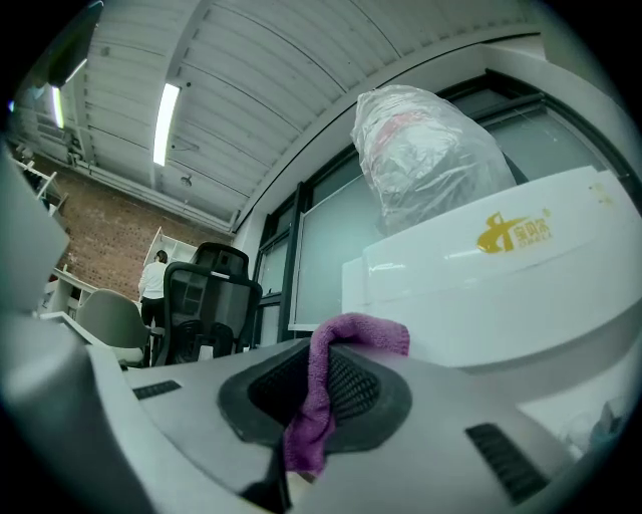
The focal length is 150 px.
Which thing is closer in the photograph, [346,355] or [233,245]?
[346,355]

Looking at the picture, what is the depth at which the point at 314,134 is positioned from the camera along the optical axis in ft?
4.47

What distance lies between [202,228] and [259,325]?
2268 millimetres

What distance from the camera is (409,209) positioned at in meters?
0.17

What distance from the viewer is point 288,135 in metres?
1.53

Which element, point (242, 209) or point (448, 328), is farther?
point (242, 209)

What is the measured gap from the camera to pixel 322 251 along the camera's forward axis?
1.27 m

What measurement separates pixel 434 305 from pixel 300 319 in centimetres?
123.3

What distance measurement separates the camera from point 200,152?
1.53 metres

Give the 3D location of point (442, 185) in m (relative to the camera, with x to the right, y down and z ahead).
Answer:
(0.139, -0.089, 0.135)

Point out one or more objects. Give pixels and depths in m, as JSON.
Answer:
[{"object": "bagged bottle", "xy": [426, 162], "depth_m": 0.146}, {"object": "cloth", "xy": [322, 397], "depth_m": 0.085}]

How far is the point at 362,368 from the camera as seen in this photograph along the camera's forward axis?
0.211 feet

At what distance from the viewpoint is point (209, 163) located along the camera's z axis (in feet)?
5.64

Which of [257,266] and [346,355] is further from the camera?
[257,266]

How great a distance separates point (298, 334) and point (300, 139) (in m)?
2.13

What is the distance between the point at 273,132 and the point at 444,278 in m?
2.24

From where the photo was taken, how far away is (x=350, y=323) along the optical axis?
0.10 metres

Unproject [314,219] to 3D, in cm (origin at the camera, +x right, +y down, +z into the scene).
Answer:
(-7.4, -44.8, 151.9)
